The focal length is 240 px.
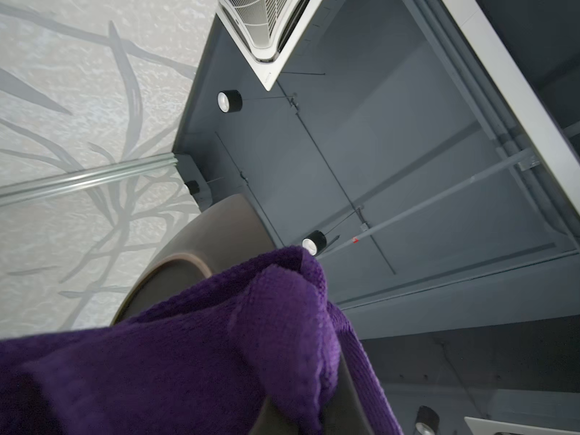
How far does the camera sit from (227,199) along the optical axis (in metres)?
0.185

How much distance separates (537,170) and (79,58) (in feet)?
6.383

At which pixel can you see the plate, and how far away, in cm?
[205, 241], 16.0 cm

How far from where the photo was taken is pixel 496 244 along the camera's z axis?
1.707m

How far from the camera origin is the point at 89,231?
641 mm

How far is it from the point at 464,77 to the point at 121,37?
5.629ft

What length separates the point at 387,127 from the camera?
2168mm

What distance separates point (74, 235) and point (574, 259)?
2.211 metres

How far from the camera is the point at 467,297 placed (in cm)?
174.0

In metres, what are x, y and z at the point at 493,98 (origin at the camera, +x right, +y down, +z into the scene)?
(1.183, -0.648, 1.310)

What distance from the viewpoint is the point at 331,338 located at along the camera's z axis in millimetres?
65

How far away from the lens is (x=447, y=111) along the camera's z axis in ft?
5.919

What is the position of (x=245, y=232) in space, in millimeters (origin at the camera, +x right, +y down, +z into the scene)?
(-27, 9, 154)

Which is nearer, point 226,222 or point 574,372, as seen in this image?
point 226,222

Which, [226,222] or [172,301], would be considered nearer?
[172,301]

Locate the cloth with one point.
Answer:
(190,358)

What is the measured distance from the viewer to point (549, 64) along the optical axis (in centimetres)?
139.4

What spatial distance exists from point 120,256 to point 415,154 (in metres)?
2.193

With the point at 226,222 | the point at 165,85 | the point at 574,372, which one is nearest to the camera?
the point at 226,222
